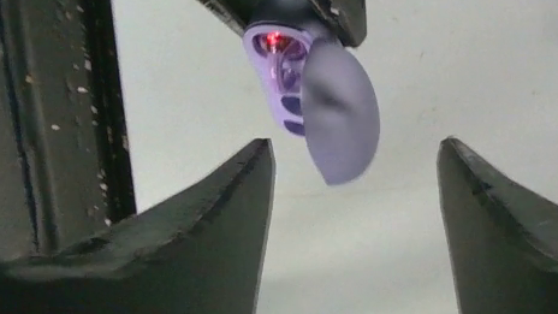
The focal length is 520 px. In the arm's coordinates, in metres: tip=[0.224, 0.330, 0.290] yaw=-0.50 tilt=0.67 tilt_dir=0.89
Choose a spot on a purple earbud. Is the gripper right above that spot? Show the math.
Purple earbud: pixel (316, 82)
Where the gripper would land: (352, 137)
Error right in the image ~ -0.010 m
Error up in the image ~ 0.018 m
Image right, in the arm's axes = (cos(yaw), sin(yaw)) = (cos(-0.50), sin(-0.50)) = (0.878, -0.479)
Image up, in the arm's axes = (-sin(yaw), cos(yaw)) = (0.479, 0.878)
Move = error right * image right + error up * image up = -0.010 * (0.878, -0.479) + 0.018 * (0.479, 0.878) = (0.000, 0.021) m
Target = tip + move = (0.224, 0.330) + (0.000, 0.021) = (0.224, 0.351) m
Distance to move = sqrt(0.000**2 + 0.021**2) = 0.021 m
Lined up (within 0.02 m)? 0.021 >= 0.02, so no
